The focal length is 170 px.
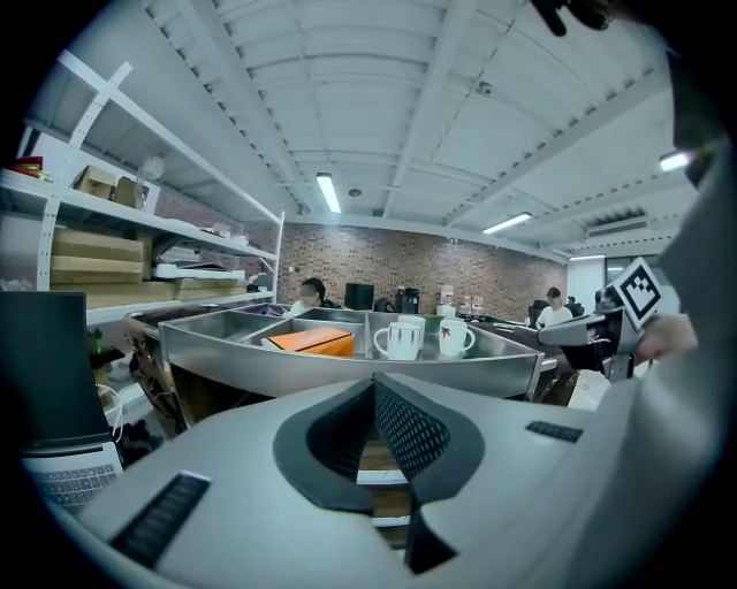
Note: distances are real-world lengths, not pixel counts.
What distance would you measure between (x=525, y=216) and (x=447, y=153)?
5.412ft

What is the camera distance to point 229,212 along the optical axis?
1410 millimetres

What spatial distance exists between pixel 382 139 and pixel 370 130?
203 mm

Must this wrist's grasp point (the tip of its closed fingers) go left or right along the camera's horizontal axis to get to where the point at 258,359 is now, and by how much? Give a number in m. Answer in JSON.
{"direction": "left", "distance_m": 0.164}

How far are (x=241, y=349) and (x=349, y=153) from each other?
8.296ft

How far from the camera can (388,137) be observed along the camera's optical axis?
1.606 m

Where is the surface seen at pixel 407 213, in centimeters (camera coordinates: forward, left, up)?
(358.4, -80.8, 170.1)

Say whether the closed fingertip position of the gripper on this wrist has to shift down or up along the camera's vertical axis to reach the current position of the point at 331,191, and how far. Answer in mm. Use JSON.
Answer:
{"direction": "up", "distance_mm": 1412}

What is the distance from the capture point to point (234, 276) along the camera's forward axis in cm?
110.2

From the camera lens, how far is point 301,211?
135.54 inches

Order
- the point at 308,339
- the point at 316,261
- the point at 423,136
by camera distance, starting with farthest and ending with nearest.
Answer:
the point at 316,261 > the point at 423,136 > the point at 308,339

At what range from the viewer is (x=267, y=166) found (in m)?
2.014

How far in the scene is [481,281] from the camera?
3.803 meters

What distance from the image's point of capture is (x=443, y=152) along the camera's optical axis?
1719 mm

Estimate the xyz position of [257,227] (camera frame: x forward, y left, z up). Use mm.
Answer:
(3346, 2524, 1418)

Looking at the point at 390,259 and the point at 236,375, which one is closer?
the point at 236,375

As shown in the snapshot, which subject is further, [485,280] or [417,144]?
[485,280]

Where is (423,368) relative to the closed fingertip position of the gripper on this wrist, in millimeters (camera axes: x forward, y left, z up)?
(109, -64, -54)

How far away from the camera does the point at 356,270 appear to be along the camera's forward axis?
3.569 m

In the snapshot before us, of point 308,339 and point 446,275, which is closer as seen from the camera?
point 308,339

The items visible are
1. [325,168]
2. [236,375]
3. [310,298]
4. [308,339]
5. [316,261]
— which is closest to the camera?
[236,375]

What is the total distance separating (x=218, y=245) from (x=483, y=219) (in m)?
4.413

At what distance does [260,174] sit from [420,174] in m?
2.332

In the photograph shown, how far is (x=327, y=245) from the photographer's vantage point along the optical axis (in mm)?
3523

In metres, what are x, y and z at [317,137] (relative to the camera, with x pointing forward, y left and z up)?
(1.587, 0.621, 1.797)

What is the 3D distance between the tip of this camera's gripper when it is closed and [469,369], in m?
0.188

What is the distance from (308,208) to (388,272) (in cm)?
223.3
